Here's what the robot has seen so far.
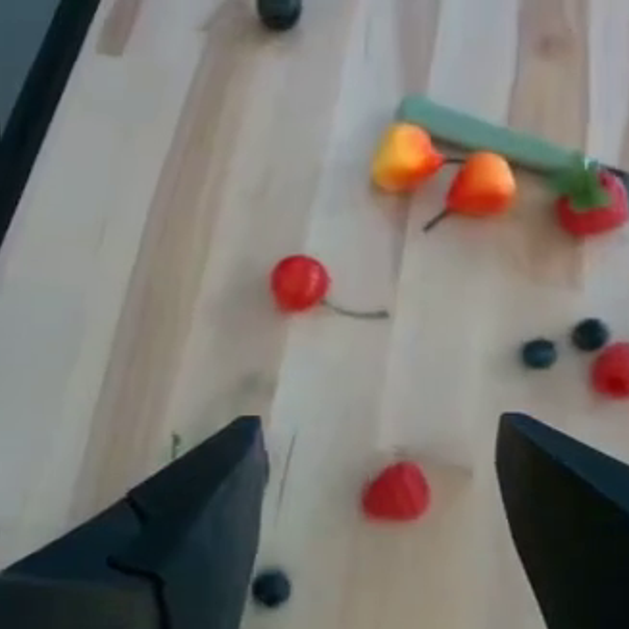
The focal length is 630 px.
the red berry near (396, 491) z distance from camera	250 millimetres.
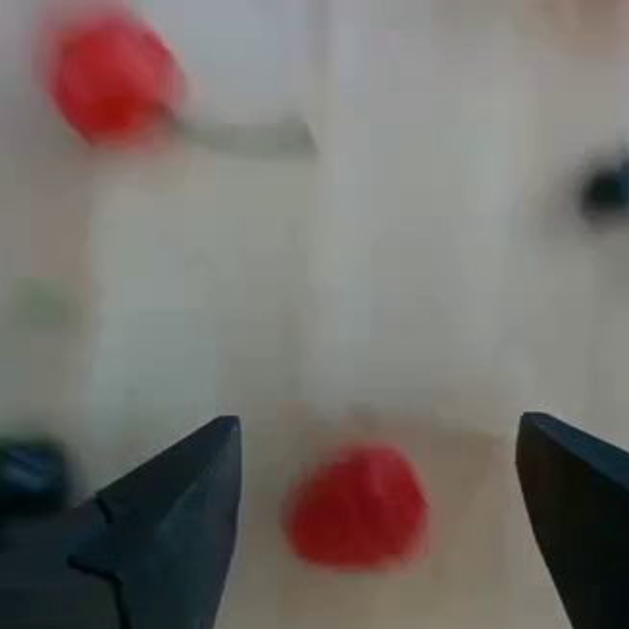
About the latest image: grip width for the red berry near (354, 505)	29 millimetres.
